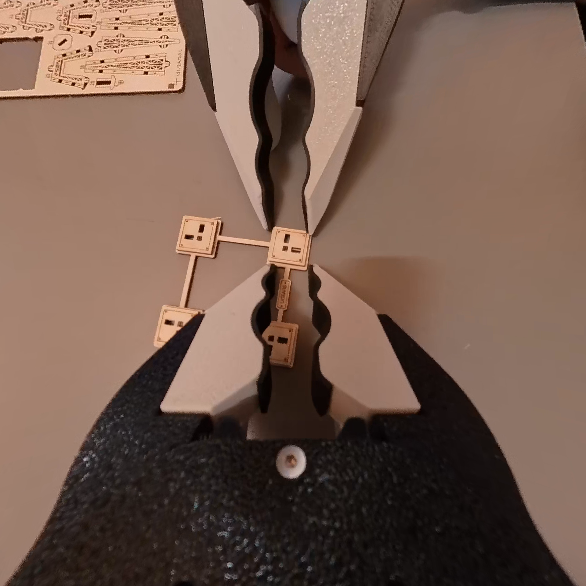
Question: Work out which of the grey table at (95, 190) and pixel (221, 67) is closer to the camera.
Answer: pixel (221, 67)

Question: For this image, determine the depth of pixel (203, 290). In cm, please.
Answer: 15.5 centimetres

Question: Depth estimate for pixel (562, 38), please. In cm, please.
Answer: 17.8 centimetres

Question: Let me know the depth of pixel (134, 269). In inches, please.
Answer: 6.2 inches

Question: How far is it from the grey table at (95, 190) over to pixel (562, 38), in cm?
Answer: 35.0 centimetres

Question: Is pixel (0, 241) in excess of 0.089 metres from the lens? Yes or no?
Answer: yes

